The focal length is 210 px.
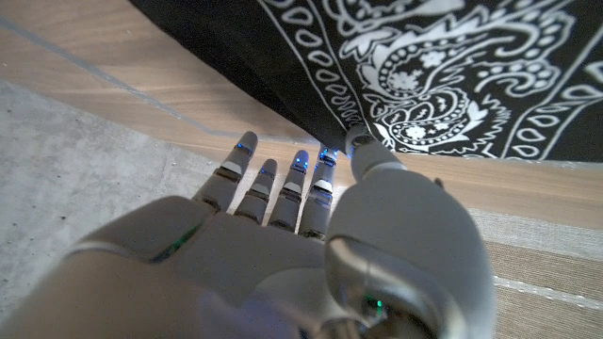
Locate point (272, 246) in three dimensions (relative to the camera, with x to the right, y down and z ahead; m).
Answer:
(-0.011, 0.021, 0.069)

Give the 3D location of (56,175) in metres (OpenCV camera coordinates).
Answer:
(-0.382, -0.002, 0.321)

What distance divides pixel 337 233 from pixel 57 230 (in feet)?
1.61

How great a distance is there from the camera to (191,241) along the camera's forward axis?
64 mm

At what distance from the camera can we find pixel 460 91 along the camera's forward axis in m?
0.08

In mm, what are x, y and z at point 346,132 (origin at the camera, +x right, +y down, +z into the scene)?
(24, -24, 123)

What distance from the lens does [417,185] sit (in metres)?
0.06

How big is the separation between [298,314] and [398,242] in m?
0.03

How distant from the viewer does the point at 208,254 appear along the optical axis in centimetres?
6.2

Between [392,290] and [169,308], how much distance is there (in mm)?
52

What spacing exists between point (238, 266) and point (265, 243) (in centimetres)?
1.1

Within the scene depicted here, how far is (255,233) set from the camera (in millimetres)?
71

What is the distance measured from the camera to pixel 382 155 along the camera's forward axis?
0.08 m

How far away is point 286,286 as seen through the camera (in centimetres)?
5.9

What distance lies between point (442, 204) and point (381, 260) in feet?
0.07

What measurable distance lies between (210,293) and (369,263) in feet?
0.14

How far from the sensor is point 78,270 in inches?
1.95

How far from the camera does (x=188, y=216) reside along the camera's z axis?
0.07 meters
